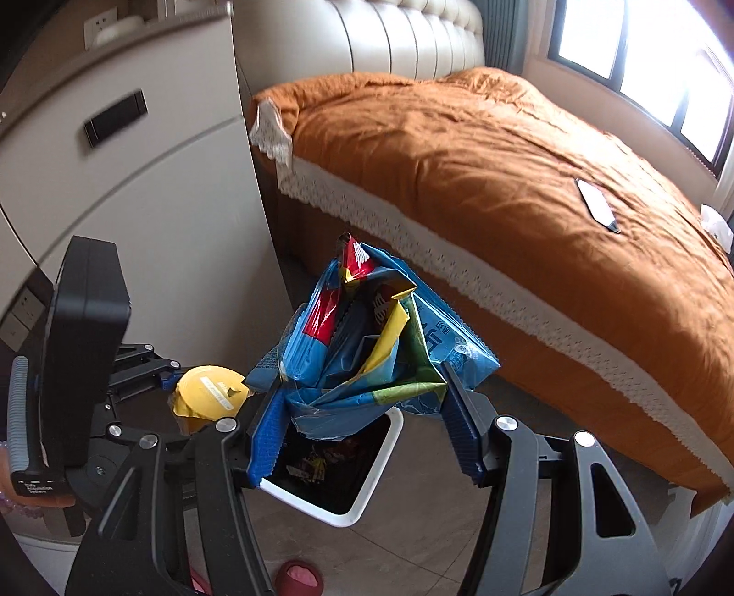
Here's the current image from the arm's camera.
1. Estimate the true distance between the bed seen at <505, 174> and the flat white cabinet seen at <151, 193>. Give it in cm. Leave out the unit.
53.7
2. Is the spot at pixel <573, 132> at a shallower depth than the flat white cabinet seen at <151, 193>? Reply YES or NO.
NO
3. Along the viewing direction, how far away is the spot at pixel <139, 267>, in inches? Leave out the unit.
11.1
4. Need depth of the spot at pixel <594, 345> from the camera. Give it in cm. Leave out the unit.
35.6
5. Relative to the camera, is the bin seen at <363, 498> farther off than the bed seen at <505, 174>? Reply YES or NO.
NO
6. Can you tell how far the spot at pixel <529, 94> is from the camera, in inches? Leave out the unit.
35.7
